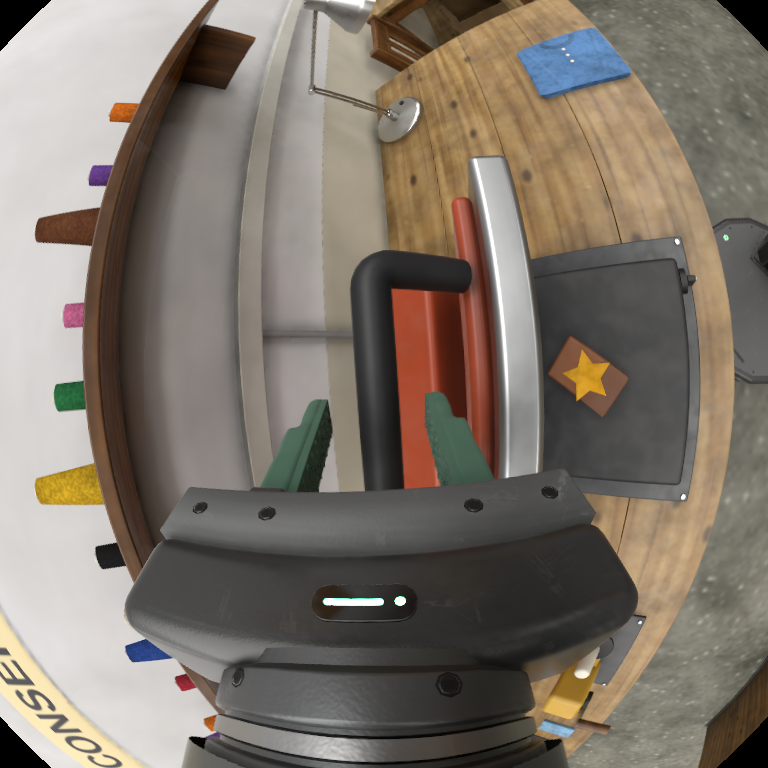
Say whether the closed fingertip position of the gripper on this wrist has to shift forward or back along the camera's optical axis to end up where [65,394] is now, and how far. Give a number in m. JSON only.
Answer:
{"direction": "forward", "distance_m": 0.043}

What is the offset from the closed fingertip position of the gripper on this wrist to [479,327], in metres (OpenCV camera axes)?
(0.061, -0.049, 0.013)

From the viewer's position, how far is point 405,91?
62.2 centimetres

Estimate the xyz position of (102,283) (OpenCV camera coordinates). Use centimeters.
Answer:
(-27.6, -9.8, 19.8)

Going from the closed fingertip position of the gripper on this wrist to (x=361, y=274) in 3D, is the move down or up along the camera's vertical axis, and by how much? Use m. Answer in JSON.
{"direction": "up", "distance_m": 0.070}

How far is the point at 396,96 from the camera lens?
0.649 metres

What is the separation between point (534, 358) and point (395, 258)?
0.091 metres

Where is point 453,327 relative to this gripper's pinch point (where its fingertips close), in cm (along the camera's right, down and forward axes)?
(11.1, -10.3, 29.7)

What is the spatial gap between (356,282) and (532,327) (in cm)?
9.6

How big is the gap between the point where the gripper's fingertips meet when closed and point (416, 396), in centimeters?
29.5

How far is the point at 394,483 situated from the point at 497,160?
201mm

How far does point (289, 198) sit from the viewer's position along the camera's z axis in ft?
1.793

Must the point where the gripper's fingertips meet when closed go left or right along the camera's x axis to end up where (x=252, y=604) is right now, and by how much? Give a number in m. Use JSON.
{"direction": "left", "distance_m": 0.021}

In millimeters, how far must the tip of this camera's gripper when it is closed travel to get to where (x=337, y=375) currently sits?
484

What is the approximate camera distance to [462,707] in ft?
0.075

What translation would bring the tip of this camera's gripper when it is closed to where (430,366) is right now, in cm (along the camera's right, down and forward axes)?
(6.9, -4.0, 26.8)

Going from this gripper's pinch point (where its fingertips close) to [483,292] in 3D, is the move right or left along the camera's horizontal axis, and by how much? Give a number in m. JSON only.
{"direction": "right", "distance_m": 0.065}

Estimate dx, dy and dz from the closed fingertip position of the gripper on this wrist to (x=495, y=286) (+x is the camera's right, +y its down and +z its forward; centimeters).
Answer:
(6.5, -6.9, -0.9)

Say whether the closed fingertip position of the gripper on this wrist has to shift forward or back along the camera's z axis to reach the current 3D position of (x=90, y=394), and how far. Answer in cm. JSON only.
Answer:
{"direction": "forward", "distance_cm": 3.1}

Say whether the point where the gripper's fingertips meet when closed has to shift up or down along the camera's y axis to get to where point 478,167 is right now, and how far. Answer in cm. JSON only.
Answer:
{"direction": "up", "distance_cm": 14.8}
